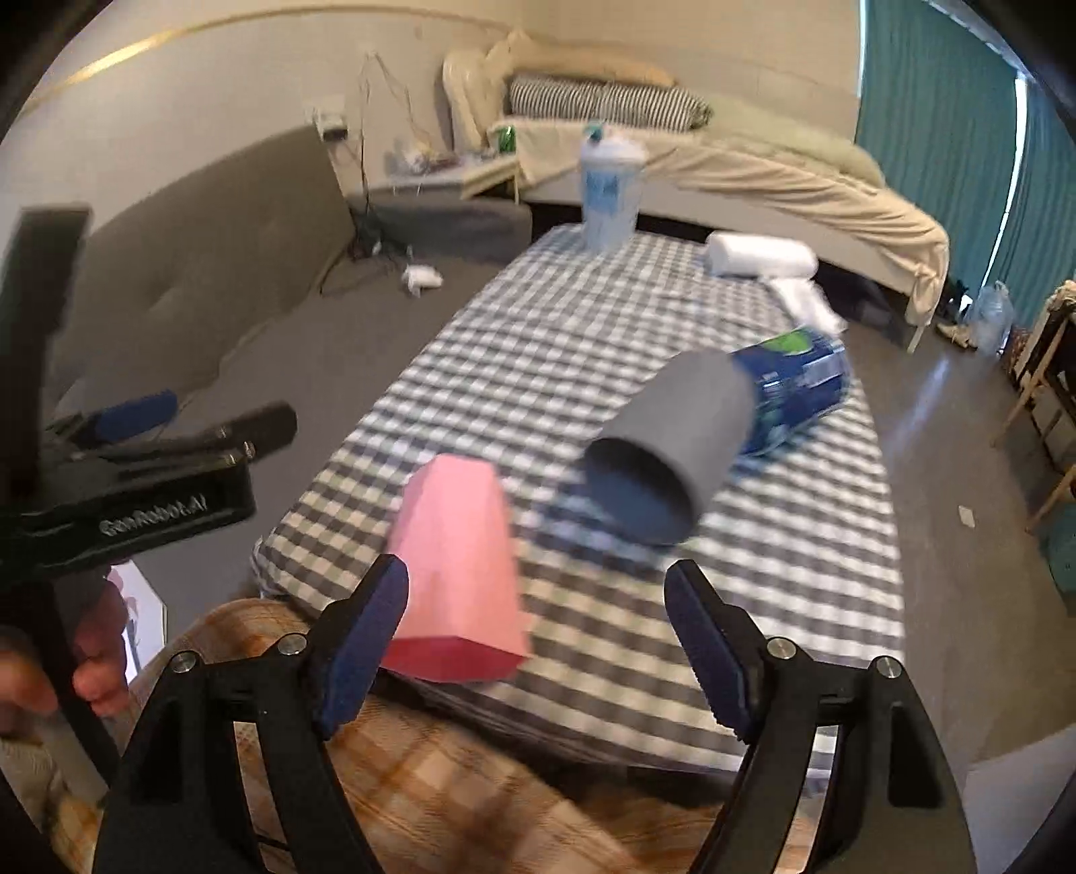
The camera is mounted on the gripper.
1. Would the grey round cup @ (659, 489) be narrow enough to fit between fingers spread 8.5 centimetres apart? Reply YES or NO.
YES
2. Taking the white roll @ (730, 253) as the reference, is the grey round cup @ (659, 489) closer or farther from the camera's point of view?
closer
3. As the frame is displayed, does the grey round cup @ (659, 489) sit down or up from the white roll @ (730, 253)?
down
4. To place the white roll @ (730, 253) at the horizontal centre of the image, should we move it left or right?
left
